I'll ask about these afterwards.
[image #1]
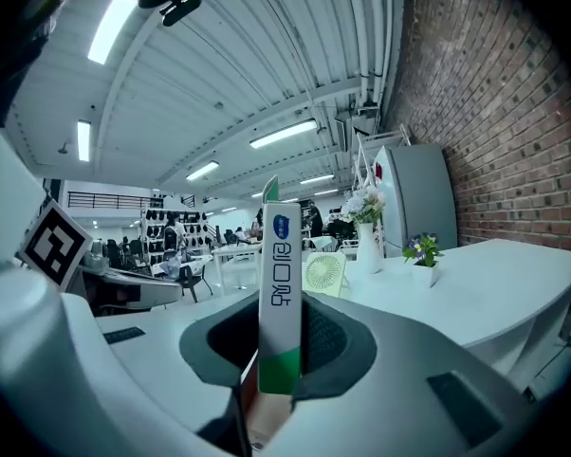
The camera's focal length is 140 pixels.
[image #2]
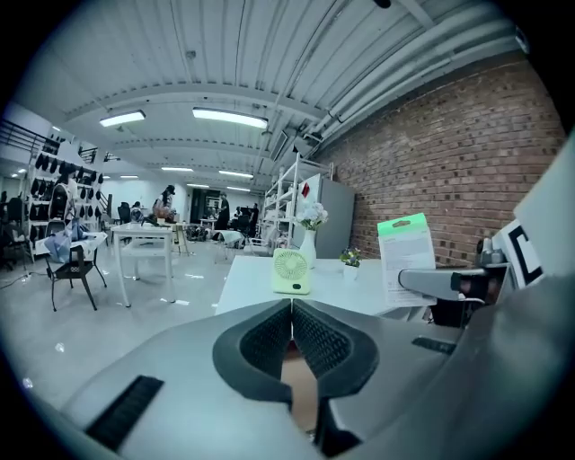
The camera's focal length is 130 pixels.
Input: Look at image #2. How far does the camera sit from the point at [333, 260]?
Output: ~0.97 m
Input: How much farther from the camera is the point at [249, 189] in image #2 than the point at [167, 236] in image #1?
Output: 1.11 m
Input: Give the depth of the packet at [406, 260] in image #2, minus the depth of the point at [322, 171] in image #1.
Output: -4.06 m
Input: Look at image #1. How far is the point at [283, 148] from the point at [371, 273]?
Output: ~3.42 m
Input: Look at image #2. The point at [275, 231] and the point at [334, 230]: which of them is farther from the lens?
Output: The point at [275, 231]
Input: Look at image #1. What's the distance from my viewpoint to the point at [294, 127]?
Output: ~1.93 m
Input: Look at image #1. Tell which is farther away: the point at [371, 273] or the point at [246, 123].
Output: The point at [246, 123]
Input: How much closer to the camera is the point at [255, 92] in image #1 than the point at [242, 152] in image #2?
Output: 1.64 m
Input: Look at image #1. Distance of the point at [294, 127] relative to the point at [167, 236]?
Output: ~3.78 m
